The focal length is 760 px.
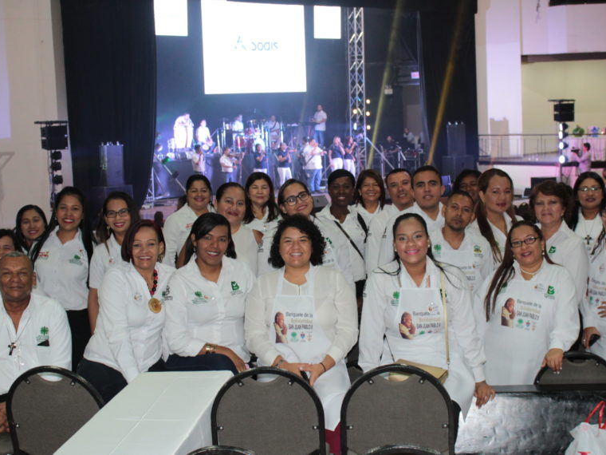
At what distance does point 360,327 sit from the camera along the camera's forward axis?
14.3 feet

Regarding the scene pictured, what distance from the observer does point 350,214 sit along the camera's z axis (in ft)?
19.2

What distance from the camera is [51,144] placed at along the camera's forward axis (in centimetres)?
1150

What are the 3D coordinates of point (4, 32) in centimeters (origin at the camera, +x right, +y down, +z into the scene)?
(-474, -309, 1214)

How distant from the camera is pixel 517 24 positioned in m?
18.2

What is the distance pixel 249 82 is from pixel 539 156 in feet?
26.9

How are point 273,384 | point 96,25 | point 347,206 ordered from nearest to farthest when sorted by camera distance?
point 273,384 < point 347,206 < point 96,25

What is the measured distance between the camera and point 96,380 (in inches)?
155

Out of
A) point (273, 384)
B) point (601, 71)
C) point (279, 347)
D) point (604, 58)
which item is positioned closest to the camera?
point (273, 384)

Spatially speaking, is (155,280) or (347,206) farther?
(347,206)

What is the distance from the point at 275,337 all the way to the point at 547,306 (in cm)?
142

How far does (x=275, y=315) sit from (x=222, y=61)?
466 inches

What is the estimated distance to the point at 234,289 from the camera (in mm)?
4181

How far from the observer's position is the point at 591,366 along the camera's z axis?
365 centimetres

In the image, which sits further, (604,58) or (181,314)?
(604,58)

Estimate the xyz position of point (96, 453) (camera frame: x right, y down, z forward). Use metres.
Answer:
(-0.65, 0.72, 2.43)

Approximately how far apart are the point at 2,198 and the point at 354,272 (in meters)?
8.66

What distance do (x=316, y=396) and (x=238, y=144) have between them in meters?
12.9

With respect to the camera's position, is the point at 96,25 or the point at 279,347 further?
the point at 96,25

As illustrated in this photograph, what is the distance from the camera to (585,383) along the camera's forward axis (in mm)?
3640

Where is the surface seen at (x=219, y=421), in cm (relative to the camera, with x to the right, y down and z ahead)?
(-33, 77, 303)

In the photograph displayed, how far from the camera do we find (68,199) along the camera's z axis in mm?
5226

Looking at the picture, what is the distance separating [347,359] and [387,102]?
13597mm
